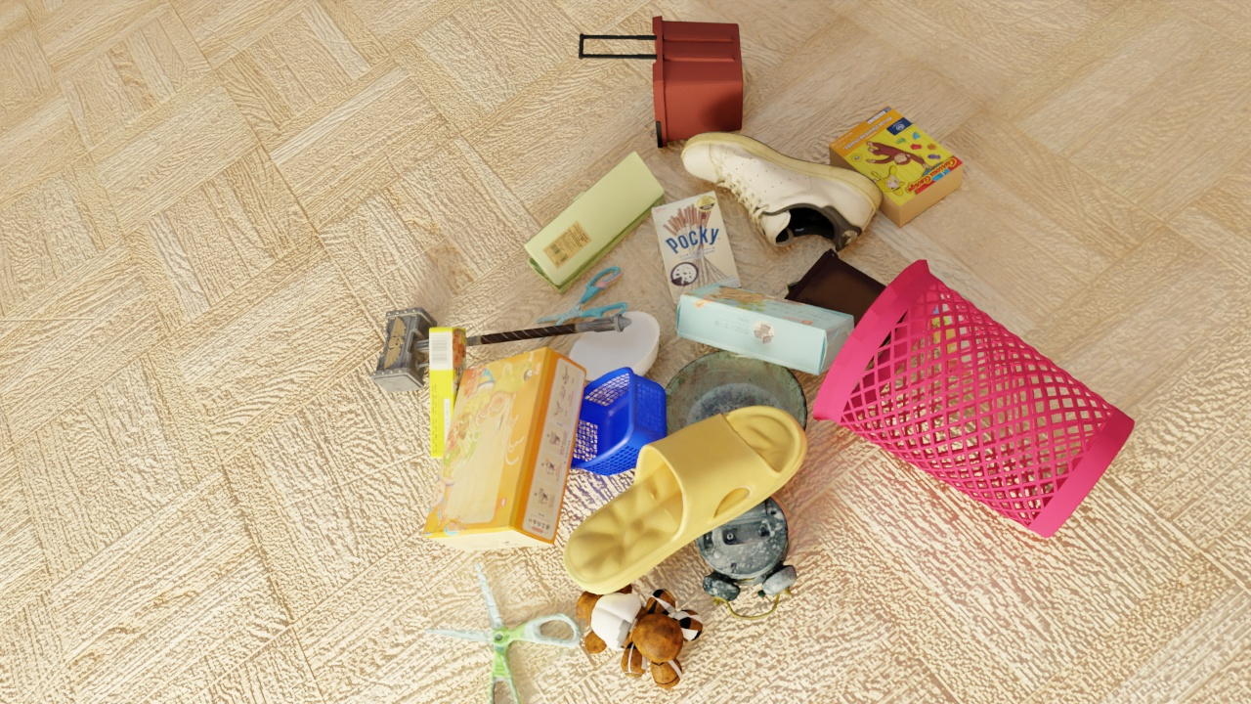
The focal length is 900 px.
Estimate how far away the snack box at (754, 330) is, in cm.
94.9
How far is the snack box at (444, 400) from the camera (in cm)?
101.5
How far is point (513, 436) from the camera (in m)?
0.91
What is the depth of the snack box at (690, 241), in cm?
107.0
